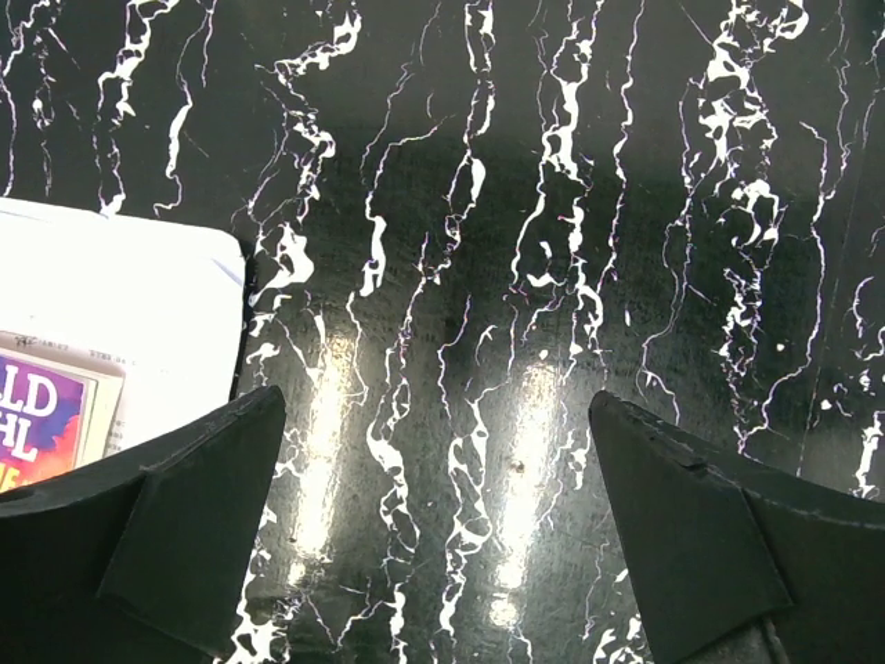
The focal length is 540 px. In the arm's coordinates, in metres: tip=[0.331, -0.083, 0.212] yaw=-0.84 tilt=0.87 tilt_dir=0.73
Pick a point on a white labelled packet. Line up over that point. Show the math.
White labelled packet: at (126, 347)
Going straight down, the gripper lands at: (440, 367)
Error right in the image ~ -0.205 m
Error up in the image ~ 0.010 m
Image right, in the arm's axes = (cos(yaw), sin(yaw)) = (cos(-0.84), sin(-0.84)) = (0.667, -0.745)
Image up, in the arm's axes = (-sin(yaw), cos(yaw)) = (0.745, 0.667)
Move = error right * image right + error up * image up = -0.205 * (0.667, -0.745) + 0.010 * (0.745, 0.667) = (-0.129, 0.159) m
Goal = tip + move = (0.331, -0.083) + (-0.129, 0.159) = (0.202, 0.076) m
Length of the move = sqrt((-0.129)**2 + 0.159**2) = 0.205 m
Lined up already (within 0.02 m)? 0.205 >= 0.02, so no
